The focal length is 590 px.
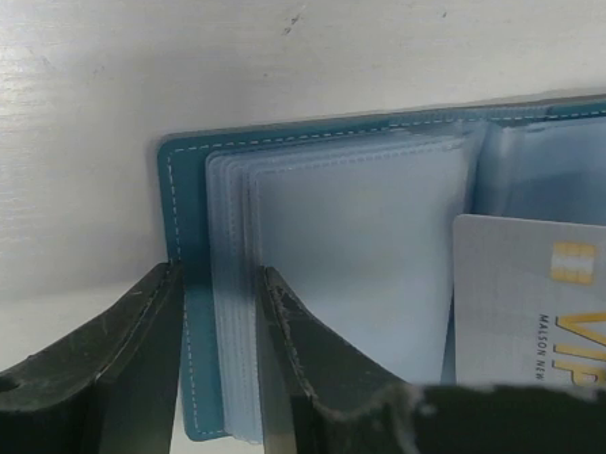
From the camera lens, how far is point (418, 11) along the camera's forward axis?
0.14 meters

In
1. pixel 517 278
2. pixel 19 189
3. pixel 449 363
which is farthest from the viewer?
pixel 449 363

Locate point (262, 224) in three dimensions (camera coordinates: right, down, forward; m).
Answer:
(-0.011, -0.001, 0.146)

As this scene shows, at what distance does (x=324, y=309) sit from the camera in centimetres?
16.4

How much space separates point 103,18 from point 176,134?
31mm

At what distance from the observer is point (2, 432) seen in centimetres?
4.2

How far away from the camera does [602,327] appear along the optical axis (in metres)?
0.15

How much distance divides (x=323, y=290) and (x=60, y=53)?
8.8cm

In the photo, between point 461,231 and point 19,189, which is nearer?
point 19,189

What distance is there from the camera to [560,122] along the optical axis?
156mm

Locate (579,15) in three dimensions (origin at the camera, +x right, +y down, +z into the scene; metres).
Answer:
(0.067, -0.052, 0.149)

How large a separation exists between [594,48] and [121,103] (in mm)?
119

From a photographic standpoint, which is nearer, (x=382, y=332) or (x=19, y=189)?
(x=19, y=189)

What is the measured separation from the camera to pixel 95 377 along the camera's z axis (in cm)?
7.4

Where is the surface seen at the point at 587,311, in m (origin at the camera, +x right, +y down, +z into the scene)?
(0.068, 0.020, 0.150)

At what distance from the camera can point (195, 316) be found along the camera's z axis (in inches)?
6.37

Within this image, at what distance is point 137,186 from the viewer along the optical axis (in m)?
0.14

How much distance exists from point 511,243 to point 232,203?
2.77 inches

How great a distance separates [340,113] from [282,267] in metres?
0.04

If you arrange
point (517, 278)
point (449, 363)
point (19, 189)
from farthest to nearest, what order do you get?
point (449, 363) > point (517, 278) > point (19, 189)

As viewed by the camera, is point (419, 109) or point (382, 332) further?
point (382, 332)

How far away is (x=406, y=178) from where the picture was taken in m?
0.15

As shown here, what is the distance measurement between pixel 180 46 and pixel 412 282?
0.09 metres
